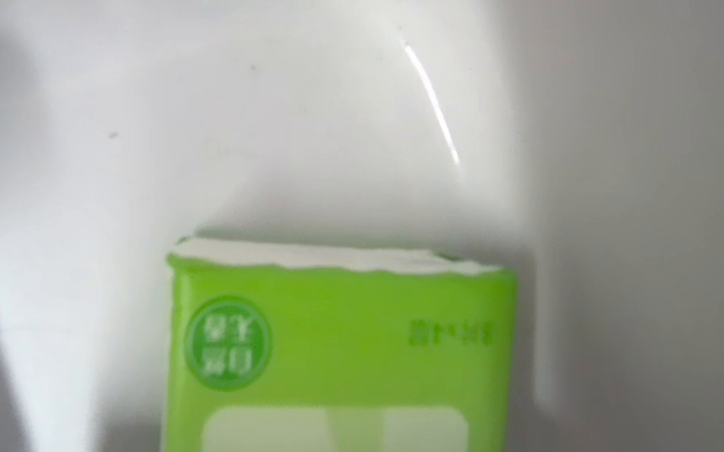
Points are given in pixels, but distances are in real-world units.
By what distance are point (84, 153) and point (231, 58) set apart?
31 millimetres

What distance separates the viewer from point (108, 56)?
0.295ft

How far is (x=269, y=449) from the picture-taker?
8.0 centimetres

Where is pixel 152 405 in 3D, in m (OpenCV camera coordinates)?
(-0.041, 0.033, 0.108)

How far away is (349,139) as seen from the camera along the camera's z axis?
4.21 inches

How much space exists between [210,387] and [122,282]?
0.036 meters

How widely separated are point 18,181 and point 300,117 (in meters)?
0.052

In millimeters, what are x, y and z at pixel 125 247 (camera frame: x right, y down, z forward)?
(-44, 4, 100)

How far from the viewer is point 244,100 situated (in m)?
0.100

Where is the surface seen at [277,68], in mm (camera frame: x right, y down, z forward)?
(-15, -27, 99)

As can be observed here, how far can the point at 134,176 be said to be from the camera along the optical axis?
0.319ft

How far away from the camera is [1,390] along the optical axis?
9.8cm

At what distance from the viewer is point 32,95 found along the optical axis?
8.8cm

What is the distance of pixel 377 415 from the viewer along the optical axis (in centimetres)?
8.5

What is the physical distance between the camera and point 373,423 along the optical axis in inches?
3.34
